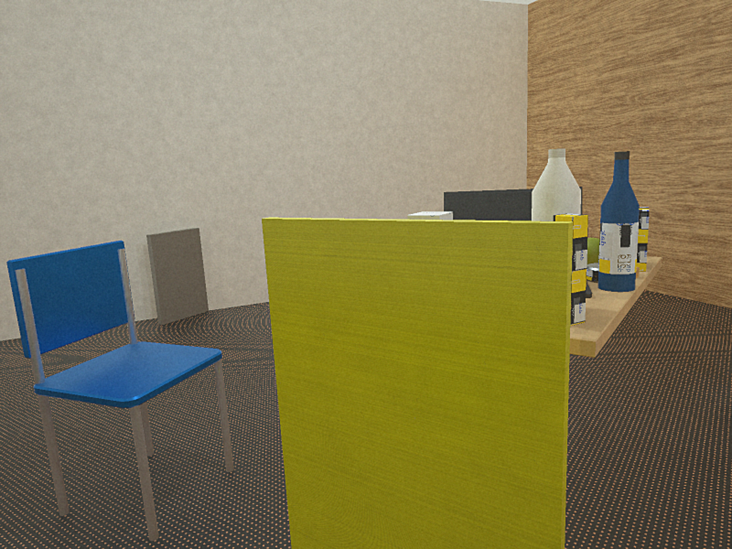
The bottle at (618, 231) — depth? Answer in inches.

About 44.4 inches from the camera.

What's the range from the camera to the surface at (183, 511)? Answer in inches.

I'd say 67.5 inches.

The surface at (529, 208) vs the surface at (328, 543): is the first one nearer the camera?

No.

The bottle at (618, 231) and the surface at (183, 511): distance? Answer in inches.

Just about 60.7 inches.

